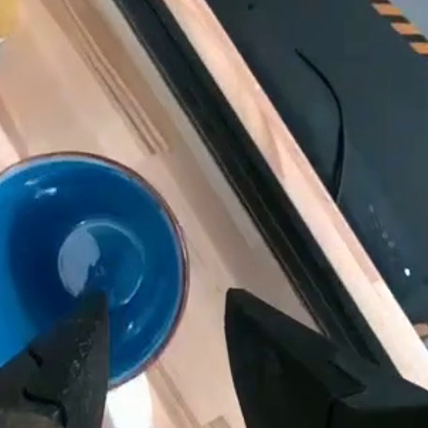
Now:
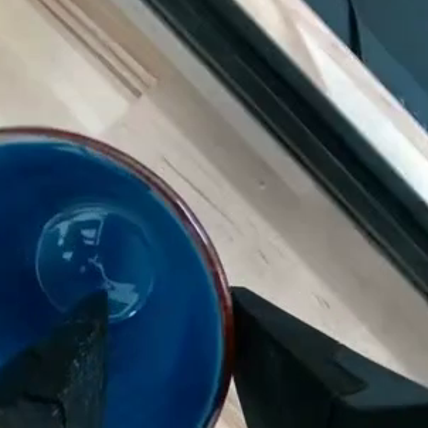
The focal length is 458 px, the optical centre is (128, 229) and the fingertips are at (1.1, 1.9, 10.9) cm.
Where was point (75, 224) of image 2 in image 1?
[91, 235]
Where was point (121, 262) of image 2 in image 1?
[118, 271]
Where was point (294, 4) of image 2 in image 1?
[272, 114]
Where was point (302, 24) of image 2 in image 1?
[275, 129]
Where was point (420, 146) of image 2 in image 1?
[339, 228]
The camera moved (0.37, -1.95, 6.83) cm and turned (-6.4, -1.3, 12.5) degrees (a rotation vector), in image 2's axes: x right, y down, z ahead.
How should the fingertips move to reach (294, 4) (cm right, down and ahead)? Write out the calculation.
Match in image 1: (272, 114)
Lens distortion: small
Without the rotation = (272, 114) rotated by (6.4, 1.3, -12.5) degrees = (254, 26)
Parallax in x = 254 − 294 = -40 px
Pixels from centre = 254 − 128 = 126 px
Depth = (focal length × move right − pixels from centre × move ahead) / parallax = (458 × 0.37 − 126 × 6.83) / (-40) = (169.46 − 860.58) / (-40) = -691.12 / (-40) = 17.3 cm
Right of the camera = (x − centre x) × depth / focal length = (294 − 128) × 17.3 / 458 = 6.3 cm
Down from the camera = (y − centre y) × depth / focal length = (4 − 229) × 17.3 / 458 = -8.5 cm
From the fingertips = (right, down, depth) − fingertips = (6.3, -8.5, 17.3) − (1.1, 1.9, 10.9) = (5.2, -10.4, 6.4) cm
Would closing now pinch that exact spot? no
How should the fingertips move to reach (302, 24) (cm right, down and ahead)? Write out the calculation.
Match in image 1: (275, 129)
Lens distortion: small
Without the rotation = (275, 129) rotated by (6.4, 1.3, -12.5) degrees = (260, 41)
Parallax in x = 260 − 302 = -42 px
Pixels from centre = 260 − 128 = 132 px
Depth = (focal length × move right − pixels from centre × move ahead) / parallax = (458 × 0.37 − 132 × 6.83) / (-42) = (169.46 − 901.56) / (-42) = -732.1 / (-42) = 17.4 cm
Right of the camera = (x − centre x) × depth / focal length = (302 − 128) × 17.4 / 458 = 6.6 cm
Down from the camera = (y − centre y) × depth / focal length = (24 − 229) × 17.4 / 458 = -7.8 cm
From the fingertips = (right, down, depth) − fingertips = (6.6, -7.8, 17.4) − (1.1, 1.9, 10.9) = (5.5, -9.7, 6.5) cm
Would closing now pinch that exact spot? no
